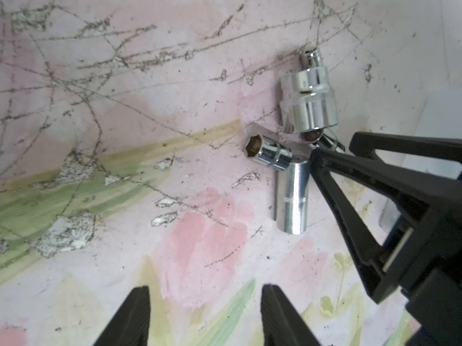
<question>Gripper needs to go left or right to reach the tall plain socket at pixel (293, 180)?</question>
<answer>right</answer>
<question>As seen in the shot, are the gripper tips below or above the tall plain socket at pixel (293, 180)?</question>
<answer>below</answer>
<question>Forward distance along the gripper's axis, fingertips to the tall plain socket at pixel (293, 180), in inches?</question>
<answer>3.1</answer>
